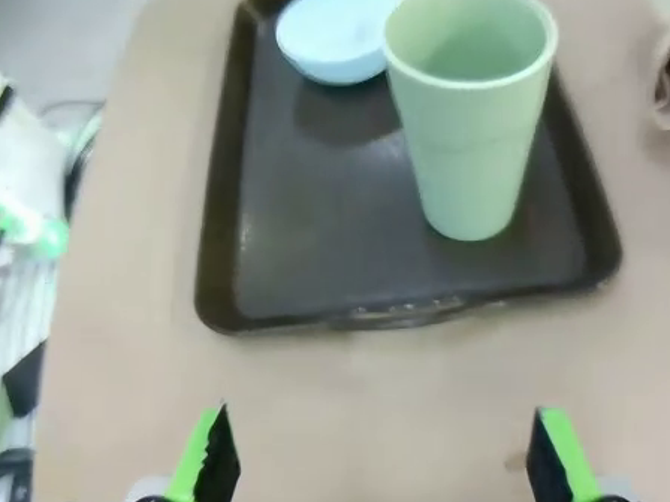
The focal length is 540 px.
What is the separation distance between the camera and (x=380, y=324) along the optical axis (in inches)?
13.71

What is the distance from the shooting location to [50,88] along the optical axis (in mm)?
2155

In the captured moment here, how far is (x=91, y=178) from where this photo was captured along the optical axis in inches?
19.22

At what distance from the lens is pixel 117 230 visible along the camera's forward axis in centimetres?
44.6

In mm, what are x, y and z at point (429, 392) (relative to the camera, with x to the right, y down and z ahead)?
(57, 86, 320)

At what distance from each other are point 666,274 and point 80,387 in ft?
1.423

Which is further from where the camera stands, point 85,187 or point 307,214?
point 85,187

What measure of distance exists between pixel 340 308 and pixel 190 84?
0.990ft

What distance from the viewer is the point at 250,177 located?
0.432 meters

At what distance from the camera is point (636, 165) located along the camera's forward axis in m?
0.363

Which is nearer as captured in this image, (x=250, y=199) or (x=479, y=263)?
(x=479, y=263)

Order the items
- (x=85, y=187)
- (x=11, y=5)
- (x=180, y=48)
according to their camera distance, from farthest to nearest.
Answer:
(x=11, y=5) > (x=180, y=48) > (x=85, y=187)

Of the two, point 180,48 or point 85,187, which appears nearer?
point 85,187

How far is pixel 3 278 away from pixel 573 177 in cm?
69.9

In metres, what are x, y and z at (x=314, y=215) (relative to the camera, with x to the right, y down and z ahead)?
(-0.015, -0.026, 0.400)

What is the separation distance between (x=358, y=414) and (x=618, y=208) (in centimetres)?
23.1

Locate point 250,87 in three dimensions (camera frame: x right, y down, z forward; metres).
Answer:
(-0.080, -0.152, 0.487)

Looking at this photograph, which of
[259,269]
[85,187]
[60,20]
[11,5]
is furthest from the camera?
[11,5]

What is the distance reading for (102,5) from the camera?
94.81 inches

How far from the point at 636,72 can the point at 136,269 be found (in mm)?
456

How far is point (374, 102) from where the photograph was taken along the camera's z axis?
1.450 ft

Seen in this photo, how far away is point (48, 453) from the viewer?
0.358m

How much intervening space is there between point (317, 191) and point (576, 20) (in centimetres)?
30.3
